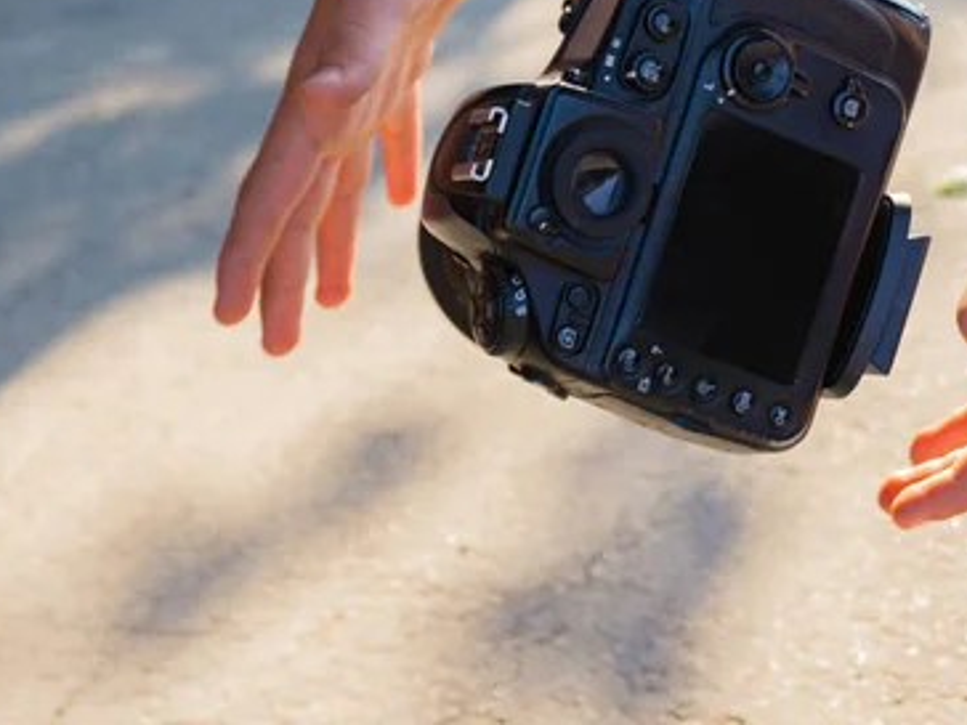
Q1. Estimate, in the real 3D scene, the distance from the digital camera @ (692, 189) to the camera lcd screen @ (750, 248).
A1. 0.9in

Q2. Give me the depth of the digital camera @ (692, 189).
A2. Maybe 34.3in.

